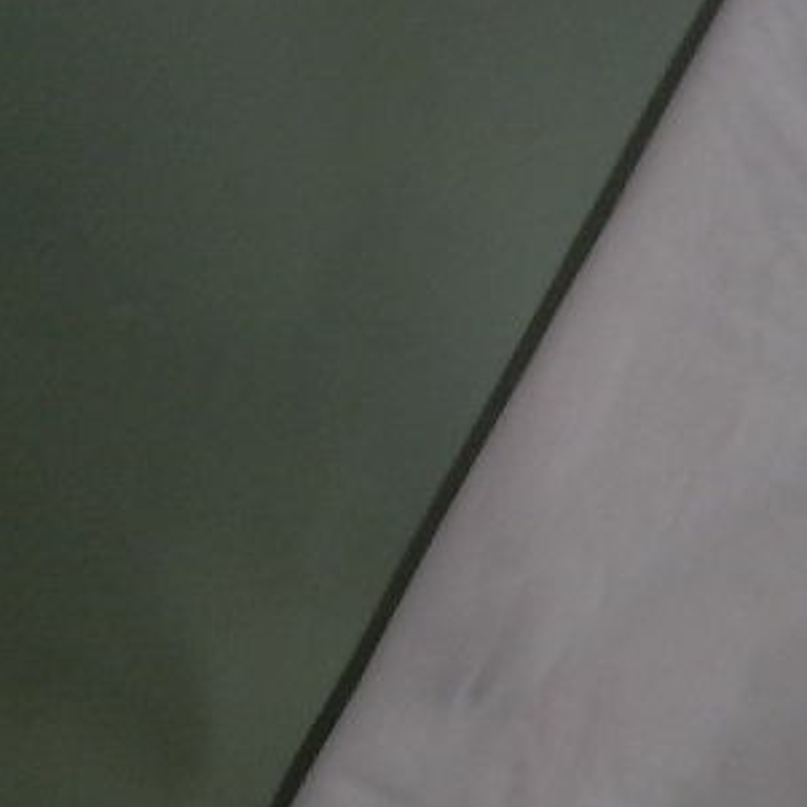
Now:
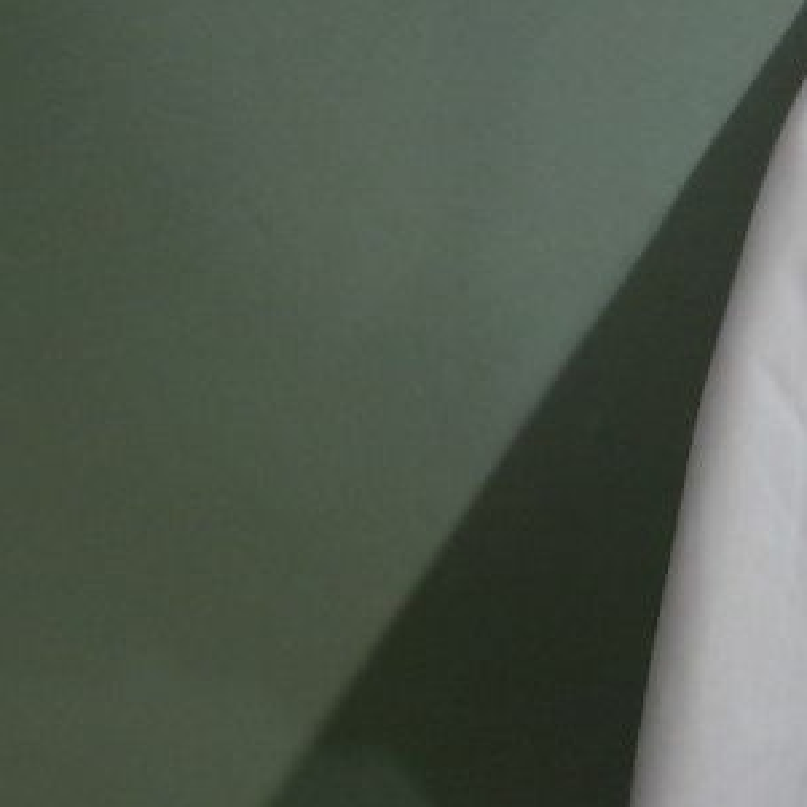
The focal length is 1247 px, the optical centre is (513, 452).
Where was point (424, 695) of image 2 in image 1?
out of view
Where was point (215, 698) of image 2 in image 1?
out of view
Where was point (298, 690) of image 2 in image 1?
out of view
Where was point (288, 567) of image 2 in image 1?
out of view
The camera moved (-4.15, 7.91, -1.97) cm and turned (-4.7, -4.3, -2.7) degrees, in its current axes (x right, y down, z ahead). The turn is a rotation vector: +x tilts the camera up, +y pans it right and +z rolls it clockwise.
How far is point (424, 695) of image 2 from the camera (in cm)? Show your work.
Same point in image 1: out of view, so can't triangulate
Depth by eye ≈ 23.8 cm
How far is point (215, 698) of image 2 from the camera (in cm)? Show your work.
Same point in image 1: out of view, so can't triangulate
Depth by eye ≈ 23.0 cm
